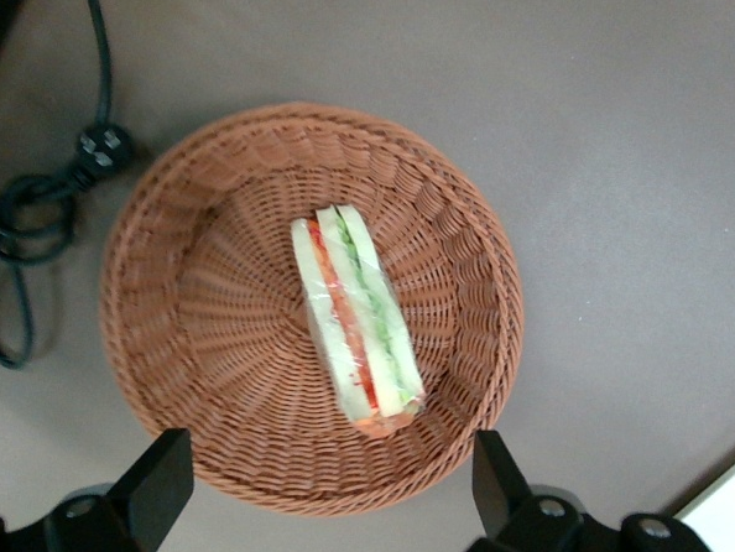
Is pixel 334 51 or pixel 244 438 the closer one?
pixel 334 51

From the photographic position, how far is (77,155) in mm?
366

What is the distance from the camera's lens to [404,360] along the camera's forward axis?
267mm

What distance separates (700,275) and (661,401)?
105 millimetres

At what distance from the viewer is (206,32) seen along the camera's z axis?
1.129ft

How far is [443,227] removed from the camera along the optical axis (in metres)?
0.336

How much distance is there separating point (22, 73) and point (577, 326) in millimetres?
459

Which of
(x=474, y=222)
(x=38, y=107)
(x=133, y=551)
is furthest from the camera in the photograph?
(x=38, y=107)

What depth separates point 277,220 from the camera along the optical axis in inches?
13.92

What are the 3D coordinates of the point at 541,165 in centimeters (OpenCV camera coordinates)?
(12.7, -8.1, 34.9)

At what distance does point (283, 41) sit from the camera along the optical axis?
342 mm

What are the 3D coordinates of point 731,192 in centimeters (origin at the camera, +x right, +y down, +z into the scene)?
(26.4, -6.1, 34.4)

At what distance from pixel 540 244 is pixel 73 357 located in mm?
392

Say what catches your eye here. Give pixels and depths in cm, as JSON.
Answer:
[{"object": "sandwich", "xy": [354, 317], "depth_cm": 28.5}, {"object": "basket", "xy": [196, 389], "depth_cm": 38.2}]

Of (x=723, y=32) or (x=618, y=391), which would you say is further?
(x=618, y=391)

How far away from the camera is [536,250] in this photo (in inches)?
14.23

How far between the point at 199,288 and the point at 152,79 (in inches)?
6.18

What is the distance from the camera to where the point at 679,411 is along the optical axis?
0.381 meters
